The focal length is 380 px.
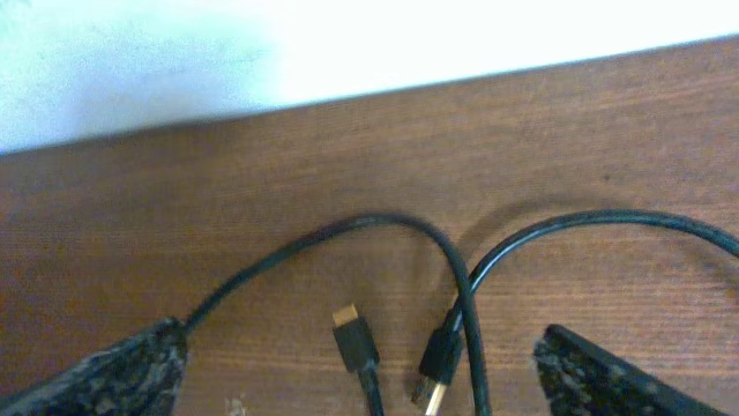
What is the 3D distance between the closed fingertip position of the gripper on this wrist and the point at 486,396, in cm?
7.8

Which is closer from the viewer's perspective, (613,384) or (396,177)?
(613,384)

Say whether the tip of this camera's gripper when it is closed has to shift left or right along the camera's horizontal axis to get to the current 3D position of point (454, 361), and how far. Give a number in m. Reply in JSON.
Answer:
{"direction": "right", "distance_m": 0.035}

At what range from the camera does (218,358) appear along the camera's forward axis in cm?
18.7

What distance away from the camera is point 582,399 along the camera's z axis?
7.9cm

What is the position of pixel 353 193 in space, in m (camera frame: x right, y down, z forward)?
(-0.009, -0.008, 0.202)

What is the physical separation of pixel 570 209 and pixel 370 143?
0.107 meters

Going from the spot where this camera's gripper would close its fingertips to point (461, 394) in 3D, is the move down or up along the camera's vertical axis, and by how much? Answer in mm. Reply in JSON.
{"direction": "down", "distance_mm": 44}

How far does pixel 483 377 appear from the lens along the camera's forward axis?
0.474 feet

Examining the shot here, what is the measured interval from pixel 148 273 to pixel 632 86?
27.9 centimetres

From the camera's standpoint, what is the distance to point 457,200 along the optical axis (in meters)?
0.186

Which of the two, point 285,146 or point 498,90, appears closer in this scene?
point 498,90

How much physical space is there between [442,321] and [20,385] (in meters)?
0.238

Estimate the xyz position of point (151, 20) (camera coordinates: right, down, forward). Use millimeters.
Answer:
(-102, -88, 174)

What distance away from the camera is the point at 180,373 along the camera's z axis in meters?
0.093

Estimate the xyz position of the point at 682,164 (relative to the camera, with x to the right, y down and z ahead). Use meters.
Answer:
(0.140, -0.020, 0.166)

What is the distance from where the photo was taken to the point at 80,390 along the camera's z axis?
0.061 metres

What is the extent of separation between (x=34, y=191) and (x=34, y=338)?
0.358 feet

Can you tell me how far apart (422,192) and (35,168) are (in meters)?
0.288

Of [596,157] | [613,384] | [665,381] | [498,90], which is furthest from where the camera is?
[498,90]

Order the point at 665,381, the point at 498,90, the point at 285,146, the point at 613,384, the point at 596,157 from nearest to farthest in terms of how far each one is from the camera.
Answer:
1. the point at 613,384
2. the point at 665,381
3. the point at 596,157
4. the point at 498,90
5. the point at 285,146

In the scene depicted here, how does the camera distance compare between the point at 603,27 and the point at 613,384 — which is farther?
the point at 603,27

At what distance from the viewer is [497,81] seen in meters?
0.205

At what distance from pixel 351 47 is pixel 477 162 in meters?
0.087

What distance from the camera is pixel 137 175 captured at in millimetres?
246

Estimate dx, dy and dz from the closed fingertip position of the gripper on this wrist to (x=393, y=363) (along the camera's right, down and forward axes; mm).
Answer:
(11, 35, 71)

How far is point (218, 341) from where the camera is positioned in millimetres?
190
